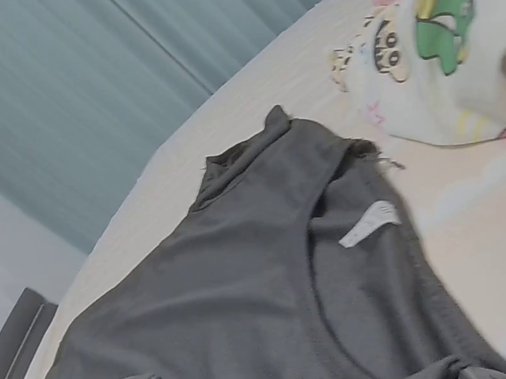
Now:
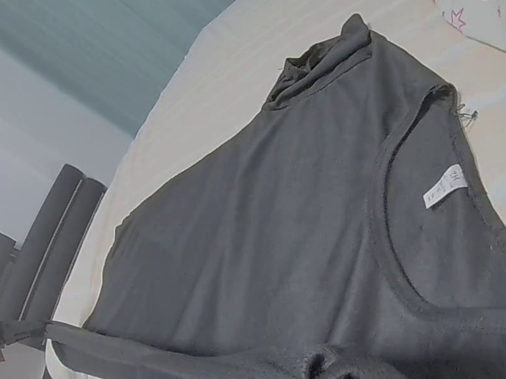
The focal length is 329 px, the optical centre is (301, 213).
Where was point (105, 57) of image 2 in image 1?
[66, 178]
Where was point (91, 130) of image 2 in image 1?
[54, 252]
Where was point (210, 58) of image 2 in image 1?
[155, 181]
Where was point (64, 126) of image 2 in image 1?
[26, 247]
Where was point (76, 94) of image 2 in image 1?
[39, 215]
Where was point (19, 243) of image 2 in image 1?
out of view
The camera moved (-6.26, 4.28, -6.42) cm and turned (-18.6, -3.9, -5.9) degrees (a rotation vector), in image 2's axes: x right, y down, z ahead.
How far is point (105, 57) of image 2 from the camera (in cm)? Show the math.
Same point in image 1: (66, 178)
Lens distortion: too large to triangulate
Depth by eye: about 183.1 cm
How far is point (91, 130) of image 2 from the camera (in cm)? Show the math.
Same point in image 1: (54, 252)
Lens distortion: too large to triangulate
Depth by eye: about 217.9 cm
